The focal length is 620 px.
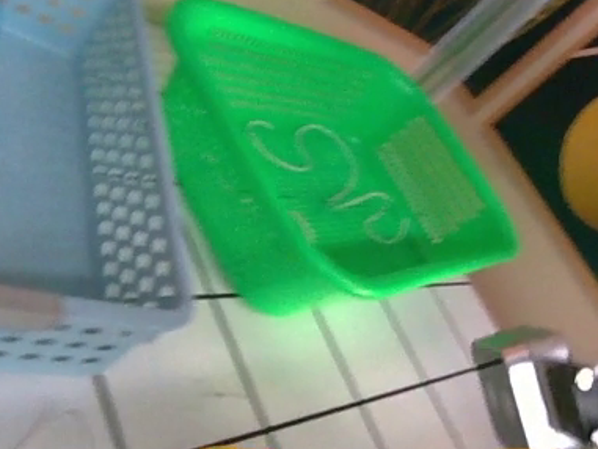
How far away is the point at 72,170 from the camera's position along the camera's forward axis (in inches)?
16.47

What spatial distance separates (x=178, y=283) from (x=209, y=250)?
152 millimetres

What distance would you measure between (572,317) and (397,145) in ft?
0.966

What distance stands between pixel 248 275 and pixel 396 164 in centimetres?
33.6

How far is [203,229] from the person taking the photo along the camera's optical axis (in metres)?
0.462

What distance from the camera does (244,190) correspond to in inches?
16.09

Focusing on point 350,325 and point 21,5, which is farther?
point 350,325

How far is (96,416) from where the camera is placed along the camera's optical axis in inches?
12.95

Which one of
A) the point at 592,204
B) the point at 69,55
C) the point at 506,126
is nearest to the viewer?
the point at 69,55

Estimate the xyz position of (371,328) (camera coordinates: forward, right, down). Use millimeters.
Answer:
(538, 63, 91)

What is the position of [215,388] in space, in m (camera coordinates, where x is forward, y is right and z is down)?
(0.389, -0.051, 0.102)

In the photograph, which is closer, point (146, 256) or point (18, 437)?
point (18, 437)

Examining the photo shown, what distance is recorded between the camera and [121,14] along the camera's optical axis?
17.53 inches

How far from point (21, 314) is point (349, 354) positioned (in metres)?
0.298

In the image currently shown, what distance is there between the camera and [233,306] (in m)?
0.444

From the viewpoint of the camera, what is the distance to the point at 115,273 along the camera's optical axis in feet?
1.177

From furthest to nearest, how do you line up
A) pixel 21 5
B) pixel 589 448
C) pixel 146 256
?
pixel 21 5
pixel 146 256
pixel 589 448

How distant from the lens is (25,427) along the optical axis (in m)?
0.304

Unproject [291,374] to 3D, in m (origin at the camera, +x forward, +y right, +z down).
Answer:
(0.440, -0.005, 0.107)

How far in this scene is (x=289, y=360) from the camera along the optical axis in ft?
1.470

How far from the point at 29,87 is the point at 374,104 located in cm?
38.0

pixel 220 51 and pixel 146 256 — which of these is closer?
pixel 146 256

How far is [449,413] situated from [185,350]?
0.265 m
